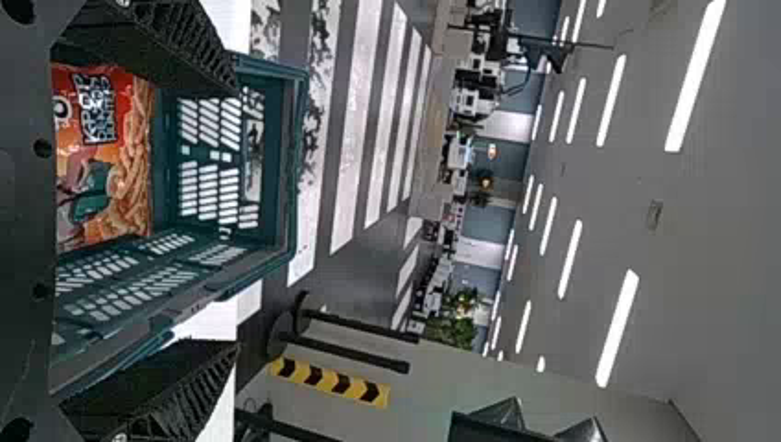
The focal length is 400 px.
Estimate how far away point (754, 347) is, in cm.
216.7
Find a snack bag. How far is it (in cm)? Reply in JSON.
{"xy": [104, 98], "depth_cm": 30.6}
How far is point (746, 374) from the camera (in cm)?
218.8
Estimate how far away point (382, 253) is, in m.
5.308
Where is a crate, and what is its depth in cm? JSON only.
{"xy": [137, 280], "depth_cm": 33.6}
